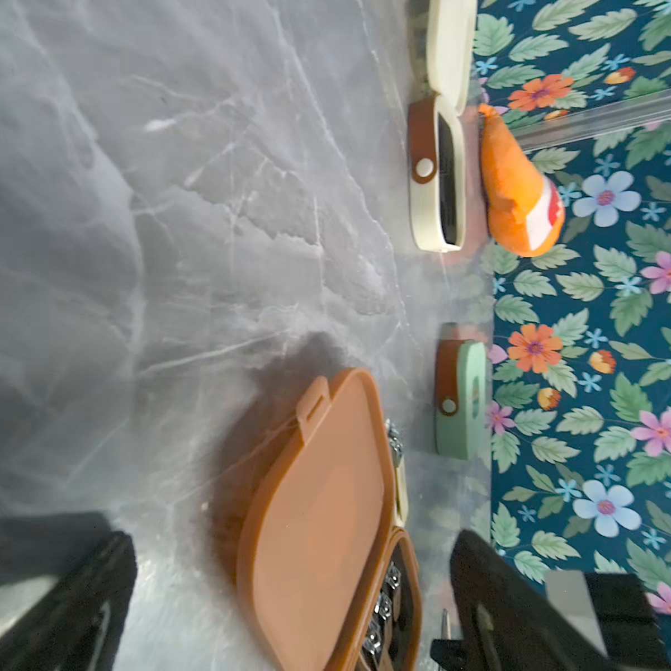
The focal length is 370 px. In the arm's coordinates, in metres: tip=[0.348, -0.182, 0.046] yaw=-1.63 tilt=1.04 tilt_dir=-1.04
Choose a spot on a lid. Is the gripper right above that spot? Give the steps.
Lid: pixel (449, 87)
Going straight down, the gripper lands at: (208, 516)
Error right in the picture ~ 0.224 m
Error up in the picture ~ 0.241 m
Picture right, in the arm's axes = (cos(yaw), sin(yaw)) = (cos(-1.63), sin(-1.63)) = (-0.059, -0.998)
Picture up, in the arm's axes = (-sin(yaw), cos(yaw)) = (0.998, -0.059)
Move = error right * picture right + error up * picture up = 0.224 * (-0.059, -0.998) + 0.241 * (0.998, -0.059) = (0.227, -0.238) m
Target = tip + move = (0.348, -0.182) + (0.227, -0.238) = (0.575, -0.420) m
Length of the move = sqrt(0.227**2 + (-0.238)**2) = 0.329 m
Lined up (within 0.02 m)? 0.329 >= 0.02, so no
